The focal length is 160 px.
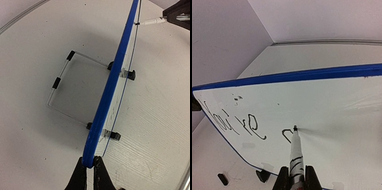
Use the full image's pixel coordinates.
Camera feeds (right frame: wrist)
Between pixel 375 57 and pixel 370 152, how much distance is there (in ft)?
1.155

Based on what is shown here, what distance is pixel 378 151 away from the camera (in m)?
0.113

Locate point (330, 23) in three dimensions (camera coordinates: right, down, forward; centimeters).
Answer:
(16.2, -27.2, 54.2)

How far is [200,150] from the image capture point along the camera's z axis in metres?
0.487

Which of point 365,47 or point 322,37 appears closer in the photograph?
point 365,47

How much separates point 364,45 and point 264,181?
1.540ft

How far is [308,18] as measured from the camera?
0.587 meters

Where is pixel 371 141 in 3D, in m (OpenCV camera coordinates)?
(0.067, 0.037, 0.109)

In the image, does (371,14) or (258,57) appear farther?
(258,57)

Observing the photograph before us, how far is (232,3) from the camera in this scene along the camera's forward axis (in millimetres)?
643

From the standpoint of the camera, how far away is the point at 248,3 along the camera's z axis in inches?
27.46

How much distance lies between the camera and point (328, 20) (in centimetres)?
53.5

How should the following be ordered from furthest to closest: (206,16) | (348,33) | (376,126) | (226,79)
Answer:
(226,79)
(206,16)
(348,33)
(376,126)

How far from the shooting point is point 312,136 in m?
0.143

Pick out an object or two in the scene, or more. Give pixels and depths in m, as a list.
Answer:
- marker pen (294, 152): 0.110 m

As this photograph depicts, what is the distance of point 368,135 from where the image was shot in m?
0.107

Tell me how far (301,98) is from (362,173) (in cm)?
11.5

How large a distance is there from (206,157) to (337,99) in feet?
1.636
